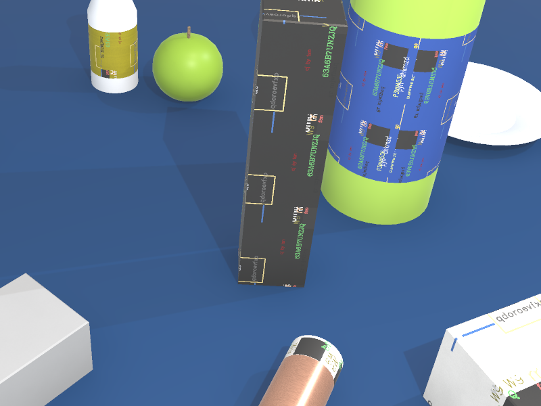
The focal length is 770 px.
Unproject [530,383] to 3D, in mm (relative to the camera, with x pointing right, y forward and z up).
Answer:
(134, 398, -93)

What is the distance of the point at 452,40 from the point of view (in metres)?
0.494

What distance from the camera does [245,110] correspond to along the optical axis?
692 millimetres

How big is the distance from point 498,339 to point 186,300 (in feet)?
0.652

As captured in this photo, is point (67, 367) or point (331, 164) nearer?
point (67, 367)

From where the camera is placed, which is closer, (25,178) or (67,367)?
(67,367)

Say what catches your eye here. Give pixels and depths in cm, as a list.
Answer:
- box (289, 137): 44.6 cm

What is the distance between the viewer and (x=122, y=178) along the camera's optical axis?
1.967 ft

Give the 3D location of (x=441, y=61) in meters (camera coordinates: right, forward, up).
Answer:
(0.111, 0.501, 0.092)

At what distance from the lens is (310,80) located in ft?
1.387

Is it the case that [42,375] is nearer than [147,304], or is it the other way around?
[42,375]

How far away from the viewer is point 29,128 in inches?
25.20

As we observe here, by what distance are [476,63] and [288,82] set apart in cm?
40.9

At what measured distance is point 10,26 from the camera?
775mm

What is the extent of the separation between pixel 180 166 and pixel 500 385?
0.317 meters

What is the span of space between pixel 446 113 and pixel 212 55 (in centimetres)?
22.6

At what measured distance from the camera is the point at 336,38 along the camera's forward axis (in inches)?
16.05

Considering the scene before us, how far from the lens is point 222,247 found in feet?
1.799
